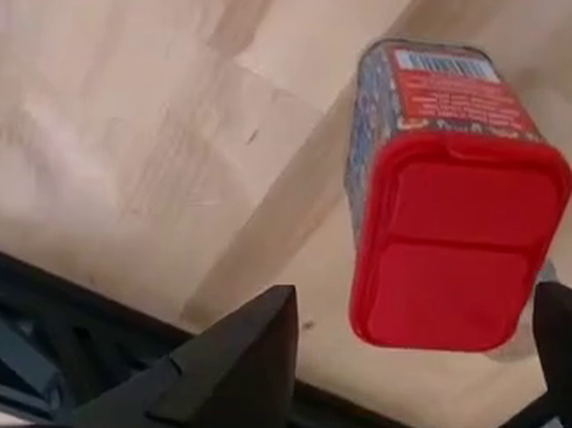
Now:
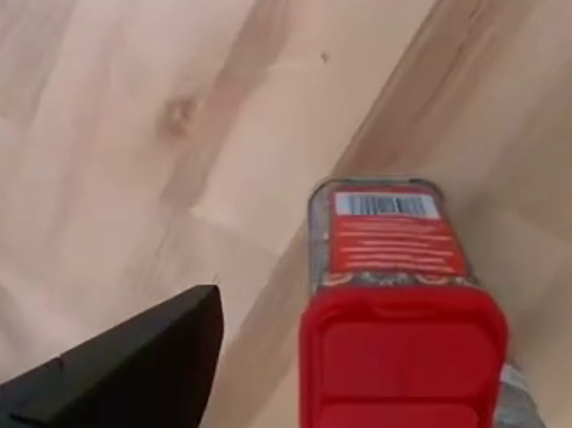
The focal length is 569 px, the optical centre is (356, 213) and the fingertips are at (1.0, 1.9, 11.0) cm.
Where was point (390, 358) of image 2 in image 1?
[459, 201]
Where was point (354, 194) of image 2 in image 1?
[413, 53]
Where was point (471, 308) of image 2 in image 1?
[543, 160]
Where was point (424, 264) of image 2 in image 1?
[494, 119]
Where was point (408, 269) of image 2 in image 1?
[480, 121]
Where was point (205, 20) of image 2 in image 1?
out of view
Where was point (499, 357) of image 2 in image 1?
[559, 211]
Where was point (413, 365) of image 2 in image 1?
[480, 211]
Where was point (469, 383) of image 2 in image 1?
[528, 233]
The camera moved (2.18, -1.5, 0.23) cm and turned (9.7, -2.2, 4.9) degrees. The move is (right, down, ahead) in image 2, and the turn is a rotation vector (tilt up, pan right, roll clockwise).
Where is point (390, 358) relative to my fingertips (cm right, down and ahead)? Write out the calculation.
Match in image 1: (459, 201)
Lens distortion: small
With the camera's turn undone = (459, 201) rotated by (-9.7, 2.2, -4.9) degrees = (486, 288)
Parallax in x = 486 - 390 = 96 px
Pixels from centre = 486 - 356 = 130 px
Depth = (focal length · move right - pixels from centre · move ahead) / parallax = (569 · 2.18 - 130 · 0.23) / 96 = (1240.42 - 29.9) / 96 = 1210.52 / 96 = 12.6 cm
Right of the camera = (x - centre x) · depth / focal length = (390 - 356) · 12.6 / 569 = 0.8 cm
Down from the camera = (y - centre y) · depth / focal length = (358 - 213) · 12.6 / 569 = 3.2 cm
Offset = (right, down, depth) - fingertips = (0.8, 3.2, 12.6) - (1.0, 1.9, 11.0) = (-0.2, 1.3, 1.6) cm
Between the fingers? maybe
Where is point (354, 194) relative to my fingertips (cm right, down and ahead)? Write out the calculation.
Match in image 1: (413, 53)
Lens distortion: small
With the camera's turn undone = (413, 53) rotated by (-9.7, 2.2, -4.9) degrees = (423, 148)
Parallax in x = 423 - 354 = 69 px
Pixels from centre = 423 - 356 = 67 px
Depth = (focal length · move right - pixels from centre · move ahead) / parallax = (569 · 2.18 - 67 · 0.23) / 69 = (1240.42 - 15.41) / 69 = 1225.01 / 69 = 17.8 cm
Right of the camera = (x - centre x) · depth / focal length = (354 - 356) · 17.8 / 569 = -0.1 cm
Down from the camera = (y - centre y) · depth / focal length = (194 - 213) · 17.8 / 569 = -0.6 cm
Offset = (right, down, depth) - fingertips = (-0.1, -0.6, 17.8) - (1.0, 1.9, 11.0) = (-1.1, -2.5, 6.8) cm
Between the fingers? no
